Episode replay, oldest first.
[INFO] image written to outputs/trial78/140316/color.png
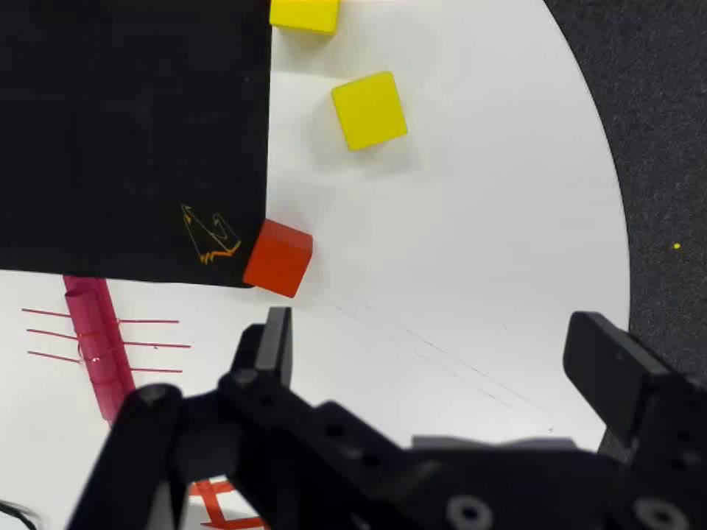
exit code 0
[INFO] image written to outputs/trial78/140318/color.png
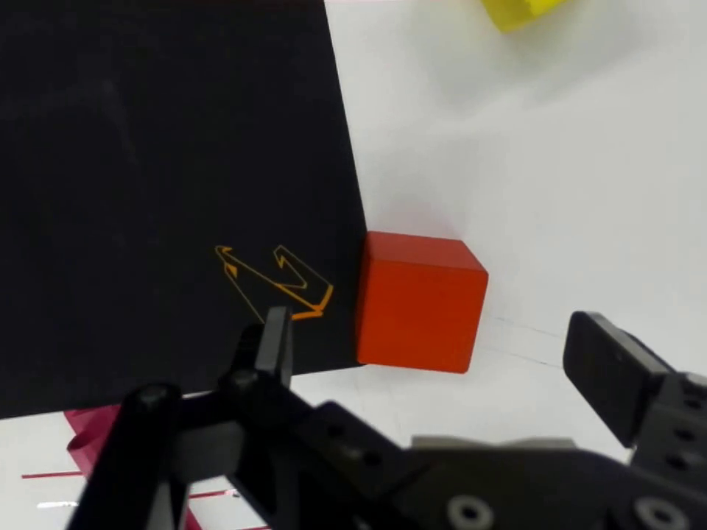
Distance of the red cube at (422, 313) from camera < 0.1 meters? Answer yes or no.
no
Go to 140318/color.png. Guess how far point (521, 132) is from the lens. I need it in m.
0.259
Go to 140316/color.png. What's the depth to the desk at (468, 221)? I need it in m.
0.508
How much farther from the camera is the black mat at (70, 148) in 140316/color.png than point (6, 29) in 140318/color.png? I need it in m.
0.223
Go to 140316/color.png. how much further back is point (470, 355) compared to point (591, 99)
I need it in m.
0.099
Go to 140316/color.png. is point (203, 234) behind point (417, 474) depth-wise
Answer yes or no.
yes
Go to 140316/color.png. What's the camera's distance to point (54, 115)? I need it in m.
0.465
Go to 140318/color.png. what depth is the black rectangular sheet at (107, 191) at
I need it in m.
0.274
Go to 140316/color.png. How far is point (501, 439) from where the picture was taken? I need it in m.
0.607
